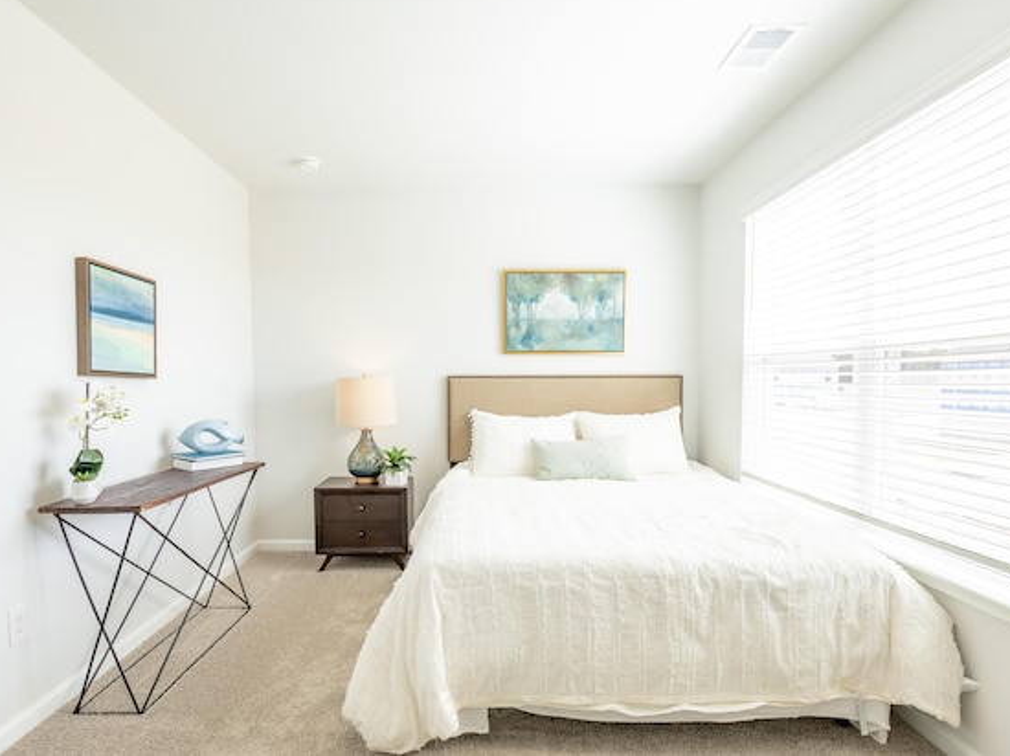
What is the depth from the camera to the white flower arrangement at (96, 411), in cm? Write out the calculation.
Edges: (88, 382), (88, 448)
Actual size across the line of sight ~ 26.6 cm
Size in pixels = 448 - 382 = 66 px
Focal length ~ 510 px
Depth = focal length * actual size / size in pixels = 510 * 26.6 / 66 = 205.5 cm
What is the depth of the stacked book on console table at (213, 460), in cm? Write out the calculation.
Edges: (171, 460), (245, 460)
Actual size across the line of sight ~ 37.5 cm
Size in pixels = 245 - 171 = 74 px
Depth = focal length * actual size / size in pixels = 510 * 37.5 / 74 = 258.4 cm
